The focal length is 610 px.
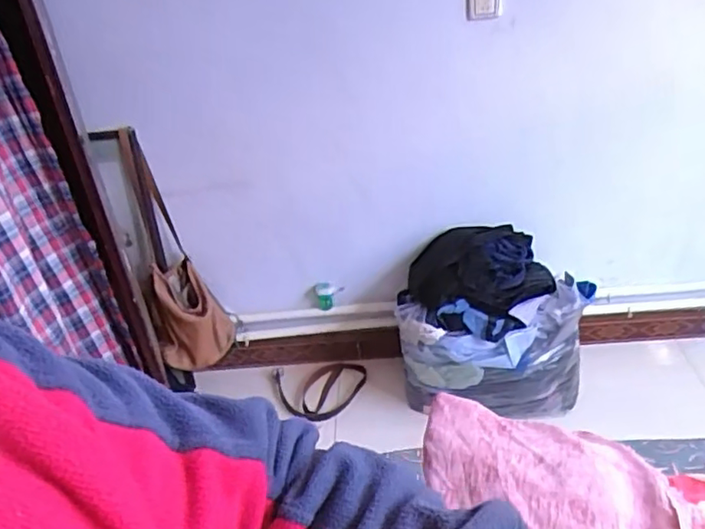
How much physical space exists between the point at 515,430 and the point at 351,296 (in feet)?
3.531

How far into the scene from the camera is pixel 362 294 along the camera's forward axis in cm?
175.0

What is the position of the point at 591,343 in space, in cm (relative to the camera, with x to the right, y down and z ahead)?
(76.3, 25.3, 191.0)

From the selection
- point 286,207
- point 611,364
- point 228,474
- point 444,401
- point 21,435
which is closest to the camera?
point 21,435

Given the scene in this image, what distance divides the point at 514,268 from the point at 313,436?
127.1 centimetres

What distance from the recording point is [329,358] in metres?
1.894

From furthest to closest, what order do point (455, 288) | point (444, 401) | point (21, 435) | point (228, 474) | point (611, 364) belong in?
point (611, 364) → point (455, 288) → point (444, 401) → point (228, 474) → point (21, 435)

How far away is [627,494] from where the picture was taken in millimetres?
637

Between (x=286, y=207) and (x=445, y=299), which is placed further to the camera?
(x=286, y=207)

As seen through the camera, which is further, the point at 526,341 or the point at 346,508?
the point at 526,341

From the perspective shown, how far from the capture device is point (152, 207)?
1614mm

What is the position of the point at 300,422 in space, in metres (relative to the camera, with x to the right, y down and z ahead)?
(-0.033, 0.099, 0.387)

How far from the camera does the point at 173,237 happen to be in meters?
1.670

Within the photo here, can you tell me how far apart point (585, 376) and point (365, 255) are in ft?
2.658

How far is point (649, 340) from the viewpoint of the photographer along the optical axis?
6.277ft

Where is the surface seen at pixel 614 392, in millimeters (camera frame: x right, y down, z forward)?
(851, 414, 1939)

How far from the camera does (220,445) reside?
311 millimetres

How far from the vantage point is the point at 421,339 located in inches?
61.33

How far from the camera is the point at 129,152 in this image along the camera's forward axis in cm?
153.0

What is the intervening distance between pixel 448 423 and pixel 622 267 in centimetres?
126.1

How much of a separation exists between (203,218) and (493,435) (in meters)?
1.302

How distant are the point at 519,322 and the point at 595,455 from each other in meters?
0.892

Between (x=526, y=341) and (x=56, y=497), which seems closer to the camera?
(x=56, y=497)
